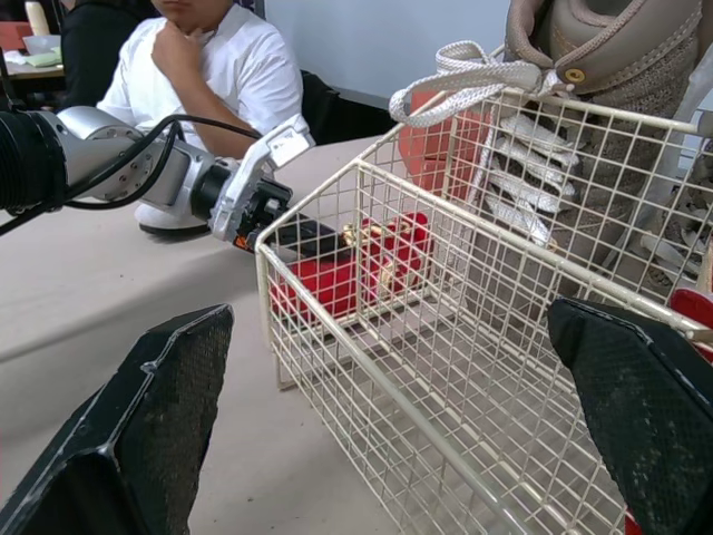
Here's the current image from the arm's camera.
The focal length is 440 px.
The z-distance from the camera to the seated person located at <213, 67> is thirty-three inches.
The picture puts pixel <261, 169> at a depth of fourteen inches.
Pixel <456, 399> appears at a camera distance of eleven inches.
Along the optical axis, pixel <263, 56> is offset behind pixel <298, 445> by twenty-four inches.
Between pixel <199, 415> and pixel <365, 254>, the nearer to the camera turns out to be pixel <199, 415>.
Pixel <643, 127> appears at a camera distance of eight inches.
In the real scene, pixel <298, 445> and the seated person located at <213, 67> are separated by thirty-two inches, point to point.
